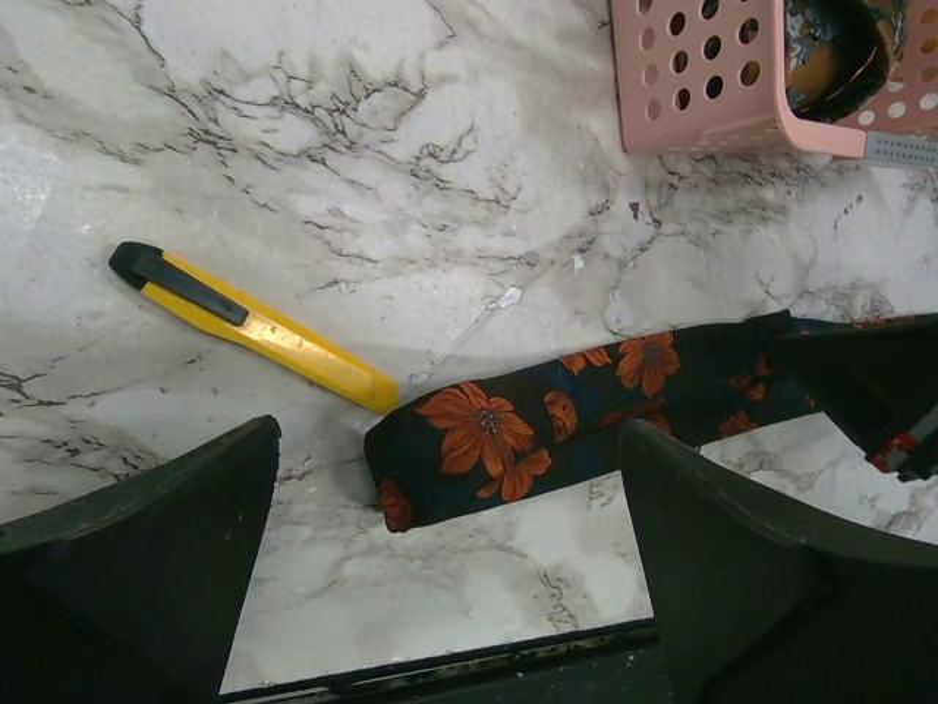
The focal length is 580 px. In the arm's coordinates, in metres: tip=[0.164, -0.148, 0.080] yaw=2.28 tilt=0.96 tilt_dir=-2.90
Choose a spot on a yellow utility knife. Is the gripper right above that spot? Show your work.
Yellow utility knife: pixel (210, 304)
Spot straight below the gripper: (354, 403)
Gap right in the picture ≈ -0.048 m
Gap up in the picture ≈ 0.035 m
Picture right, in the arm's axes = (cos(yaw), sin(yaw)) = (cos(2.28), sin(2.28)) = (-0.651, 0.759)
Picture up, in the arm's axes = (-sin(yaw), cos(yaw)) = (-0.759, -0.651)
Move = gap right * picture right + gap up * picture up = -0.048 * (-0.651, 0.759) + 0.035 * (-0.759, -0.651) = (0.005, -0.059) m
New position = tip + move = (0.164, -0.148) + (0.005, -0.059) = (0.169, -0.207) m
Distance to move = sqrt(0.005^2 + (-0.059)^2) = 0.059 m
Lined up (within 0.02 m)? 0.059 >= 0.02, so no
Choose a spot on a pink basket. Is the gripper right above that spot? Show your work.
Pink basket: pixel (701, 91)
Spot straight below the gripper: (354, 403)
Gap right in the picture ≈ 0.130 m
Gap up in the picture ≈ 0.122 m
Picture right, in the arm's axes = (cos(yaw), sin(yaw)) = (cos(2.28), sin(2.28)) = (-0.651, 0.759)
Picture up, in the arm's axes = (-sin(yaw), cos(yaw)) = (-0.759, -0.651)
Move = gap right * picture right + gap up * picture up = 0.130 * (-0.651, 0.759) + 0.122 * (-0.759, -0.651) = (-0.177, 0.019) m
New position = tip + move = (0.164, -0.148) + (-0.177, 0.019) = (-0.013, -0.129) m
Distance to move = sqrt((-0.177)^2 + 0.019^2) = 0.178 m
Lined up (within 0.02 m)? 0.178 >= 0.02, so no
